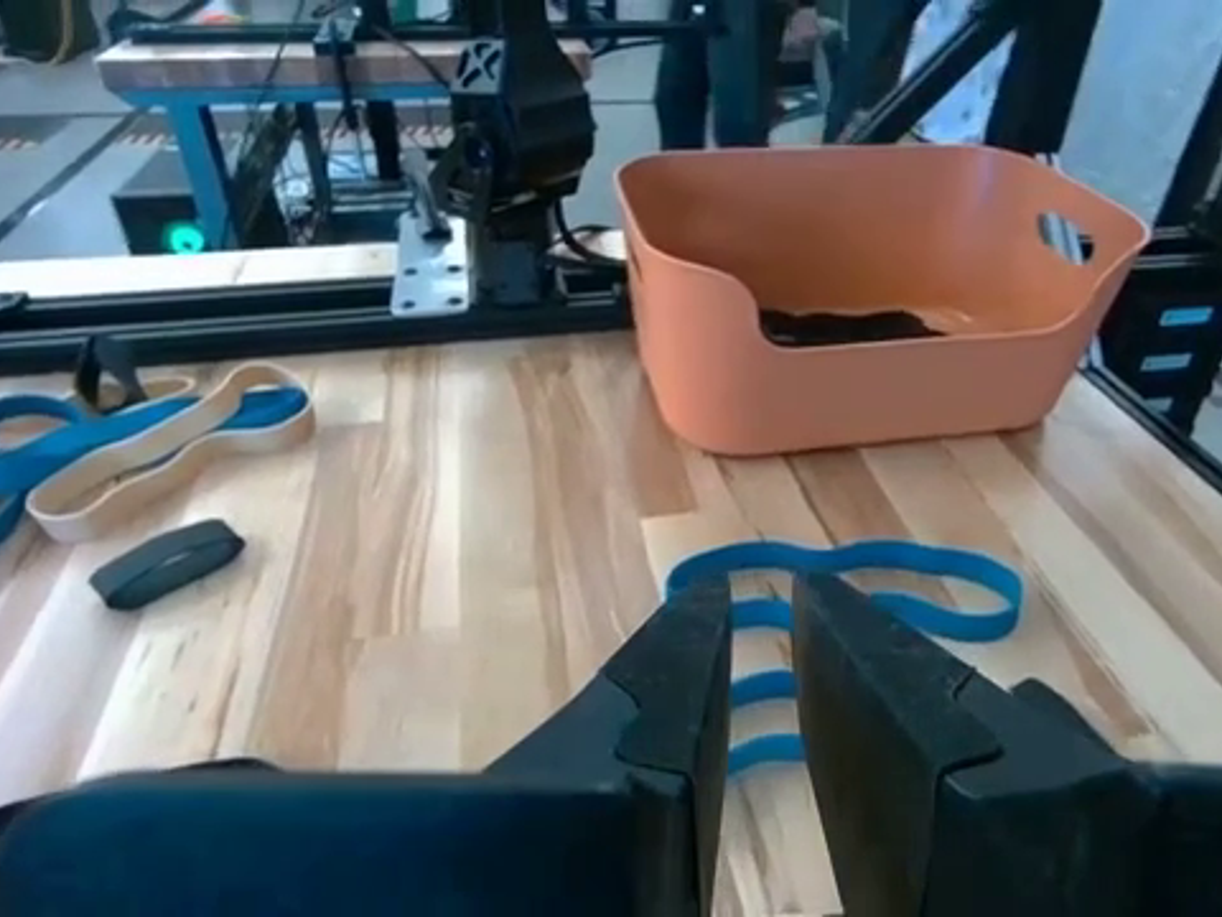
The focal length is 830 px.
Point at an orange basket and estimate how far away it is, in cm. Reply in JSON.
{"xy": [843, 230], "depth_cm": 56.0}
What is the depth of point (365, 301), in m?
0.58
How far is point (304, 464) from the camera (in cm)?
44.6
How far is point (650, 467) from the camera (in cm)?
45.2
